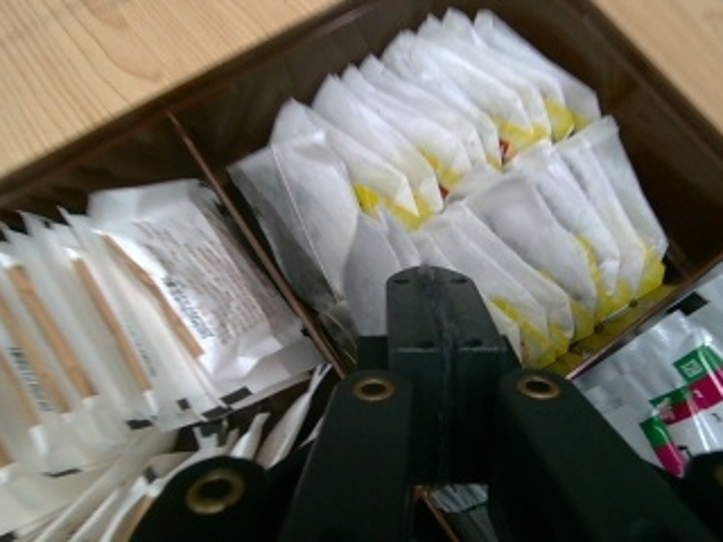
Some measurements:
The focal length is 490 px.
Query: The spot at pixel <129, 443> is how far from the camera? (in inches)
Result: 5.0 in
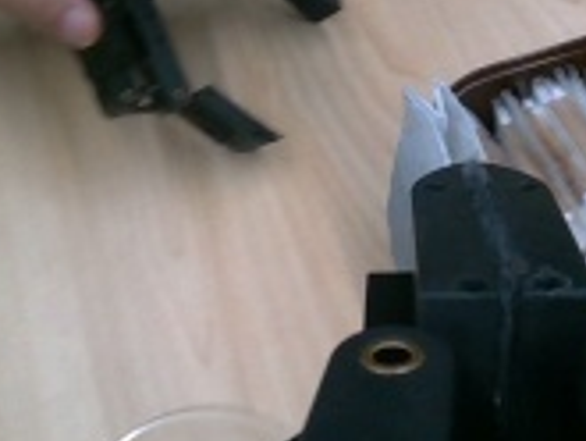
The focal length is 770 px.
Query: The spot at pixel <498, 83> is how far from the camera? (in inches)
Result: 11.6 in
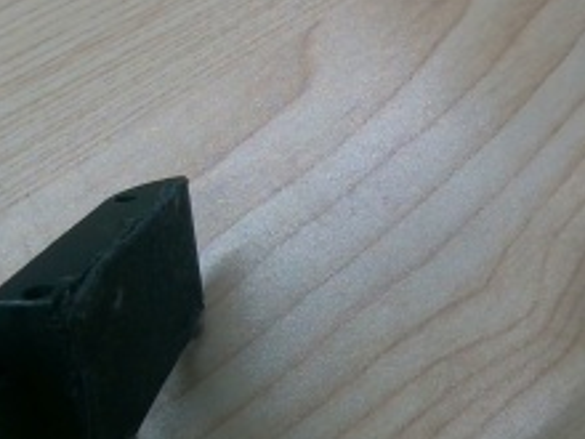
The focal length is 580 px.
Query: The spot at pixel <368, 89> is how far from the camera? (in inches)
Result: 4.7 in
